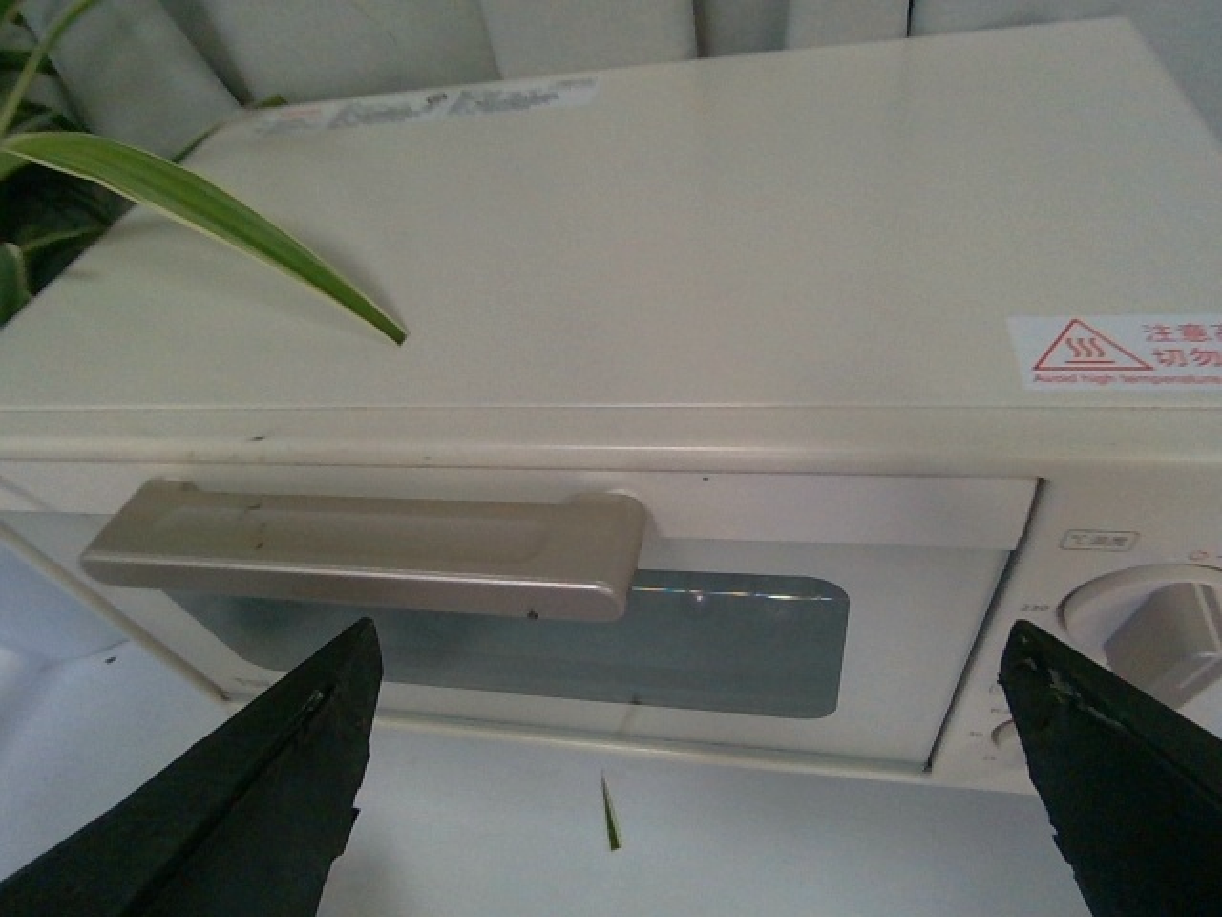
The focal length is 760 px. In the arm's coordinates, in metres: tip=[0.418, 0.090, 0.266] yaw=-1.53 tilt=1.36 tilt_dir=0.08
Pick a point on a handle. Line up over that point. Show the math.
Handle: at (382, 545)
Going straight down, the gripper lands at: (691, 721)
Offset right in the image ≈ -0.065 m
Offset up in the image ≈ 0.052 m
Image right, in the arm's axes = (cos(yaw), sin(yaw)) = (cos(-1.53), sin(-1.53)) = (0.041, -0.999)
Image up, in the arm's axes = (-sin(yaw), cos(yaw)) = (0.999, 0.041)
Move = offset right * image right + offset up * image up = -0.065 * (0.041, -0.999) + 0.052 * (0.999, 0.041) = (0.049, 0.067) m
New position = tip + move = (0.418, 0.090) + (0.049, 0.067) = (0.467, 0.157) m
Distance to move = sqrt(0.049^2 + 0.067^2) = 0.083 m
Lined up to begin with (within 0.02 m)? 0.083 >= 0.02, so no
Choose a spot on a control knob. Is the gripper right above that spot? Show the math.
Control knob: at (1144, 631)
Going straight down, the gripper lands at: (691, 721)
Offset right in the image ≈ 0.095 m
Offset up in the image ≈ 0.037 m
Image right, in the arm's axes = (cos(yaw), sin(yaw)) = (cos(-1.53), sin(-1.53)) = (0.041, -0.999)
Image up, in the arm's axes = (-sin(yaw), cos(yaw)) = (0.999, 0.041)
Move = offset right * image right + offset up * image up = 0.095 * (0.041, -0.999) + 0.037 * (0.999, 0.041) = (0.041, -0.093) m
New position = tip + move = (0.418, 0.090) + (0.041, -0.093) = (0.459, -0.003) m
Distance to move = sqrt(0.041^2 + (-0.093)^2) = 0.102 m
Lined up (within 0.02 m)? 0.102 >= 0.02, so no
